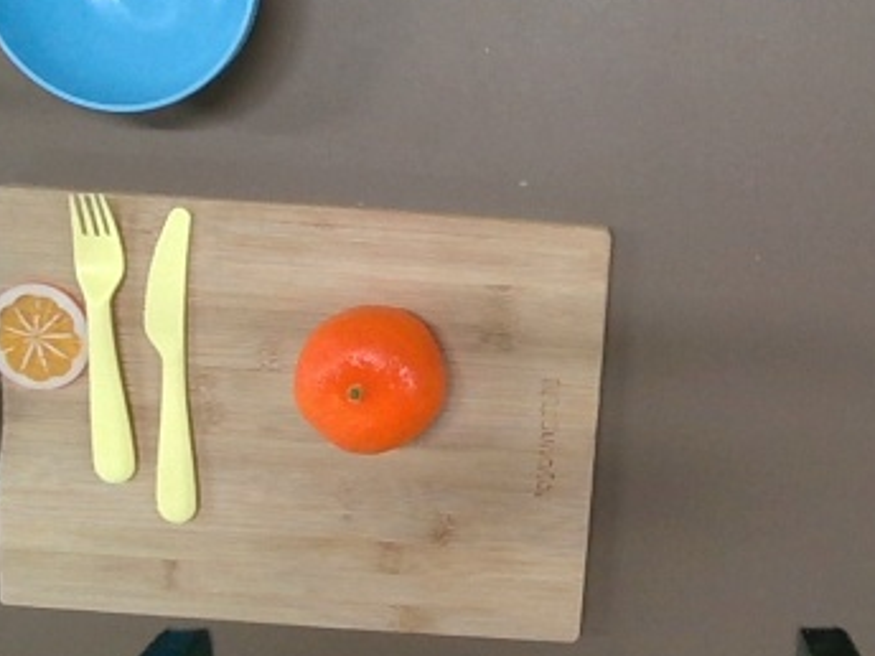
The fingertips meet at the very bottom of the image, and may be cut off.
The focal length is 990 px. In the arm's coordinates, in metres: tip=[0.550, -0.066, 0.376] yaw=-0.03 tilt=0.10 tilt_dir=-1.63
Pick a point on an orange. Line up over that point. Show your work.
Orange: at (372, 380)
Spot straight below the gripper: (552, 265)
Offset right in the image ~ -0.088 m
Offset up in the image ~ -0.045 m
Image right, in the arm's axes = (cos(yaw), sin(yaw)) = (cos(-0.03), sin(-0.03)) = (1.000, -0.030)
Image up, in the arm's axes = (-sin(yaw), cos(yaw)) = (0.030, 1.000)
Move = offset right * image right + offset up * image up = -0.088 * (1.000, -0.030) + (-0.045) * (0.030, 1.000) = (-0.089, -0.042) m
Goal = tip + move = (0.550, -0.066) + (-0.089, -0.042) = (0.461, -0.108) m
Length of the move = sqrt((-0.089)**2 + (-0.042)**2) = 0.098 m
Lined up before moving (within 0.02 m)? 0.098 >= 0.02, so no
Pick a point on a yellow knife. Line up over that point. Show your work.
Yellow knife: at (169, 268)
Spot straight below the gripper: (552, 265)
Offset right in the image ~ -0.205 m
Offset up in the image ~ 0.004 m
Image right, in the arm's axes = (cos(yaw), sin(yaw)) = (cos(-0.03), sin(-0.03)) = (1.000, -0.030)
Image up, in the arm's axes = (-sin(yaw), cos(yaw)) = (0.030, 1.000)
Move = offset right * image right + offset up * image up = -0.205 * (1.000, -0.030) + 0.004 * (0.030, 1.000) = (-0.205, 0.010) m
Goal = tip + move = (0.550, -0.066) + (-0.205, 0.010) = (0.345, -0.056) m
Length of the move = sqrt((-0.205)**2 + 0.010**2) = 0.205 m
Lined up before moving (within 0.02 m)? 0.205 >= 0.02, so no
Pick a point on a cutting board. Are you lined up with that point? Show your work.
Cutting board: at (456, 532)
Spot straight below the gripper: (552, 265)
Offset right in the image ~ -0.058 m
Offset up in the image ~ -0.151 m
Image right, in the arm's axes = (cos(yaw), sin(yaw)) = (cos(-0.03), sin(-0.03)) = (1.000, -0.030)
Image up, in the arm's axes = (-sin(yaw), cos(yaw)) = (0.030, 1.000)
Move = offset right * image right + offset up * image up = -0.058 * (1.000, -0.030) + (-0.151) * (0.030, 1.000) = (-0.063, -0.149) m
Goal = tip + move = (0.550, -0.066) + (-0.063, -0.149) = (0.487, -0.215) m
Length of the move = sqrt((-0.063)**2 + (-0.149)**2) = 0.162 m
Lined up (within 0.02 m)? 0.162 >= 0.02, so no
